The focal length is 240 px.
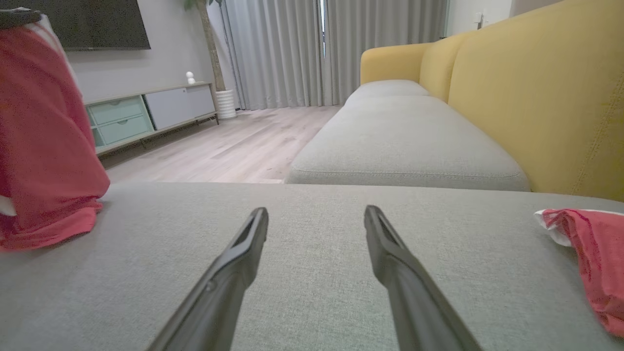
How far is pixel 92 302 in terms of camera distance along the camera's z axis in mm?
226

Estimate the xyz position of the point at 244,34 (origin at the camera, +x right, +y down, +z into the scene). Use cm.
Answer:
(-97.0, -229.0, 338.5)

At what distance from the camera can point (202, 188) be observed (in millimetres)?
443

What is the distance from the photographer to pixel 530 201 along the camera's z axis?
13.01 inches

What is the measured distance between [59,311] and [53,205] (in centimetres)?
20.0

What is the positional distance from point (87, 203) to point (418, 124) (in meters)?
0.84

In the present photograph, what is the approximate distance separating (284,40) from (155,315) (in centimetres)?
382.3

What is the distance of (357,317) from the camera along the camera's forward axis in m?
0.19

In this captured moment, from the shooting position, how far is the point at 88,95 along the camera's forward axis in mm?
1885

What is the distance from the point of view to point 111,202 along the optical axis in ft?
1.40

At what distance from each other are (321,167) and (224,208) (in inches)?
11.55

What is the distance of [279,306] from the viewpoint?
0.678 ft

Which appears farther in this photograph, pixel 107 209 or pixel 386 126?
pixel 386 126

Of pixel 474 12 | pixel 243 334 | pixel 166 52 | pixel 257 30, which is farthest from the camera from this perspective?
pixel 257 30

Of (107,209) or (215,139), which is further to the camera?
(215,139)

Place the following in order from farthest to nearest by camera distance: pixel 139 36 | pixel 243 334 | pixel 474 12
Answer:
pixel 139 36 > pixel 474 12 > pixel 243 334

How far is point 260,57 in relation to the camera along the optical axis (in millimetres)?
3476

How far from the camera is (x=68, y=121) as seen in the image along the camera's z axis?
1.104ft

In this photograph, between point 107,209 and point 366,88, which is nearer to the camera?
point 107,209

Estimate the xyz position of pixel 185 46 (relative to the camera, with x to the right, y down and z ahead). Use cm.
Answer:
(-151.4, -177.9, 281.1)

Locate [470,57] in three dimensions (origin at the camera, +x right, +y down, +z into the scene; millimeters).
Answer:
(685, -598, 1020)

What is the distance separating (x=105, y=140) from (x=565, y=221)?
95.21 inches

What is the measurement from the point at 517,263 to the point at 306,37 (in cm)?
370.9
